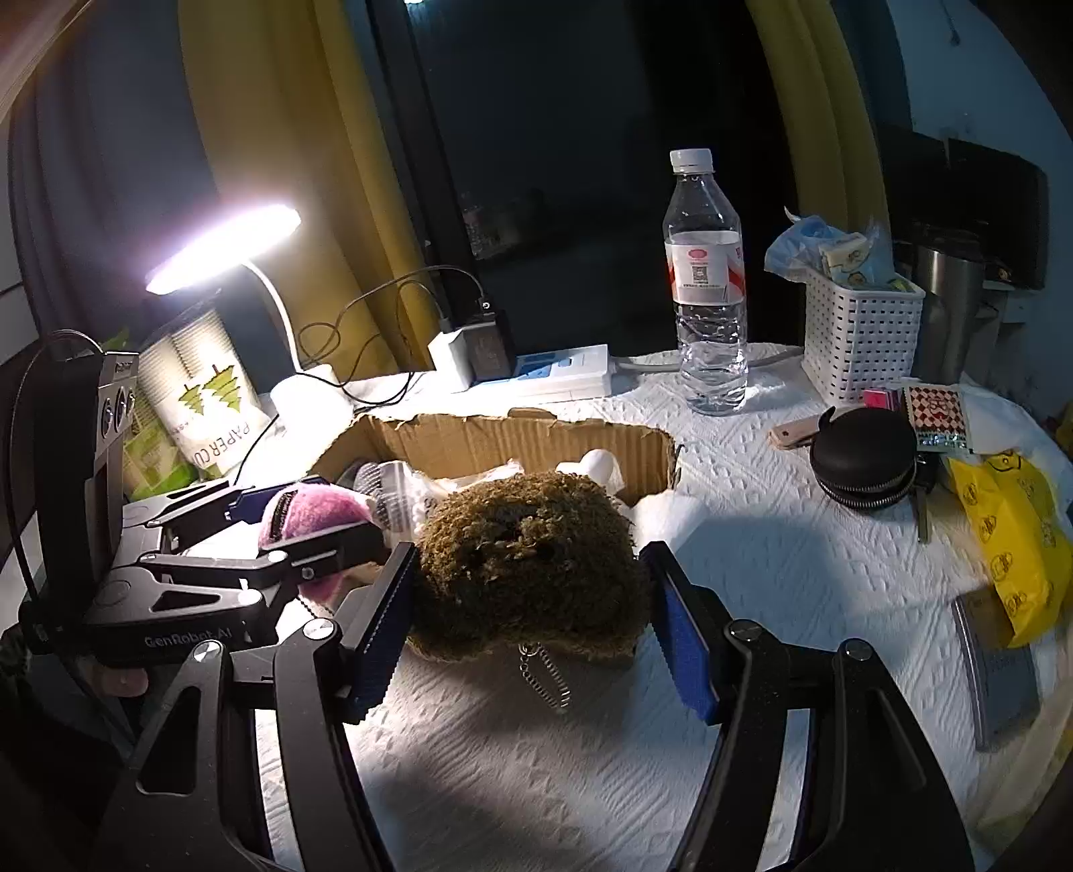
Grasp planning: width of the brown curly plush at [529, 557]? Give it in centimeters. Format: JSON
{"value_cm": 5.9}
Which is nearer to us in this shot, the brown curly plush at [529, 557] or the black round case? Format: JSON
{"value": "brown curly plush"}
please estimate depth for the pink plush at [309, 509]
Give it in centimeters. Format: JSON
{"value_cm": 15.9}
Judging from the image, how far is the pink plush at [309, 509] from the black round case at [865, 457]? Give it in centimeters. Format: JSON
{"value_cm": 31.4}
